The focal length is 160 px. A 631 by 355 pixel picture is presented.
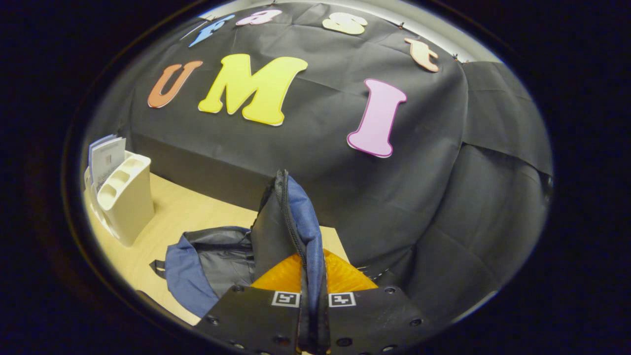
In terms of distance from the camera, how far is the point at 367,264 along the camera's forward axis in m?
0.66

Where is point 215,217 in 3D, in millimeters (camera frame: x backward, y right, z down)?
(-478, -331, 98)

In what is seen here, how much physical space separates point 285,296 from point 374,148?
1.652 ft

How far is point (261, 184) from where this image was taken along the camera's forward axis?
1.747ft

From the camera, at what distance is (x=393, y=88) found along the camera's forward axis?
0.40m

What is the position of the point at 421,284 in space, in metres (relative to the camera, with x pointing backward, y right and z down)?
(-0.459, 0.465, 0.446)

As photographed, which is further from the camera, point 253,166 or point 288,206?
point 253,166

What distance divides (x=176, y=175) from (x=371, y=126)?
0.78m

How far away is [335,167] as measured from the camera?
0.51 metres

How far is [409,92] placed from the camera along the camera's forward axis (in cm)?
40.2

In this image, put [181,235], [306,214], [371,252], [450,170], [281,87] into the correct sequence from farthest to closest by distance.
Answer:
1. [371,252]
2. [450,170]
3. [281,87]
4. [181,235]
5. [306,214]

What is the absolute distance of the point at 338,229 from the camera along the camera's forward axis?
64.2cm

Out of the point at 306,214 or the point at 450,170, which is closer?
the point at 306,214

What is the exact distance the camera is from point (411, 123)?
0.45 m

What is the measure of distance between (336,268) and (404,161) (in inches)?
21.41

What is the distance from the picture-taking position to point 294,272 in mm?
98

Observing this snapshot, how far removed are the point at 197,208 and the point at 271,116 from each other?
44.3 centimetres
